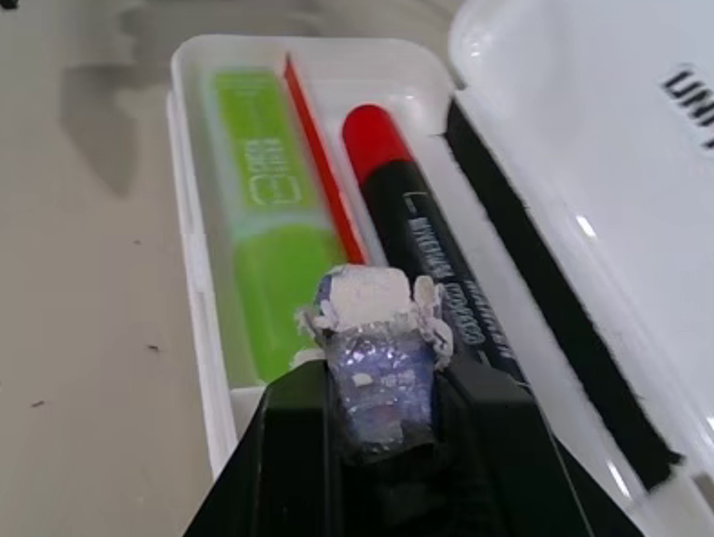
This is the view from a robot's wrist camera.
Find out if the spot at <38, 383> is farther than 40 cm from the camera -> No.
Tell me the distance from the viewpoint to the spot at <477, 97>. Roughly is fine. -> 24 cm.
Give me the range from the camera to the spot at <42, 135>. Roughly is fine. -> 22 cm.
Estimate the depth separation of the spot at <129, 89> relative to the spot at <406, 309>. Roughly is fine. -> 14 cm.
